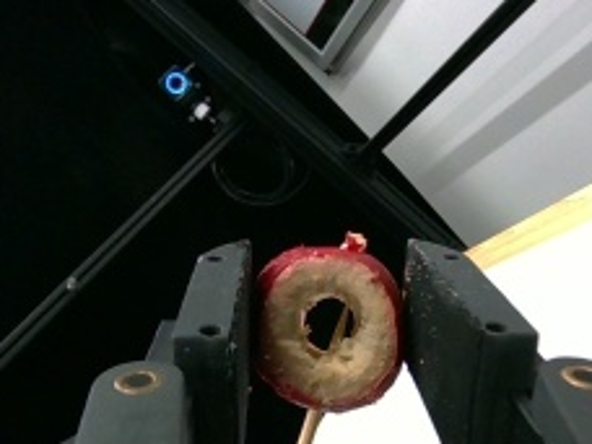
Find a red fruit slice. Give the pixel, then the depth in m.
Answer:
[299,367], 0.082 m

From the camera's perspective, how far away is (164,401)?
0.205 ft

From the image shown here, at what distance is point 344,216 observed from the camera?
1.626 m

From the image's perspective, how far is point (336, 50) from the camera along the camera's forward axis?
1666mm

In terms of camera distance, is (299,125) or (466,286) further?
(299,125)

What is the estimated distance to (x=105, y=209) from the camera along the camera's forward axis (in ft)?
4.334

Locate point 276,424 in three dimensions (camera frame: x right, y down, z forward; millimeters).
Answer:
(-48, 495, 1352)

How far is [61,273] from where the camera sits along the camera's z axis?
3.999 feet

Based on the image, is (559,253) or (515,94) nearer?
(559,253)

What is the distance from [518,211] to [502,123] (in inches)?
10.90

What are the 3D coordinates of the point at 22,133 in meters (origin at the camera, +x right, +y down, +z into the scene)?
(-0.632, -0.203, 1.295)

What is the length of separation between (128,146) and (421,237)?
2.643 feet

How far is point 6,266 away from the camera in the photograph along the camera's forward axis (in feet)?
3.856

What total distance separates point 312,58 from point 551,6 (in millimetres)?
655

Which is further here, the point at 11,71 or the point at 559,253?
the point at 11,71

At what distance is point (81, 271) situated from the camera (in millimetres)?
1211

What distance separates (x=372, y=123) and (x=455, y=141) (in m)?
0.253

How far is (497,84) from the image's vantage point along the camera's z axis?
5.036ft
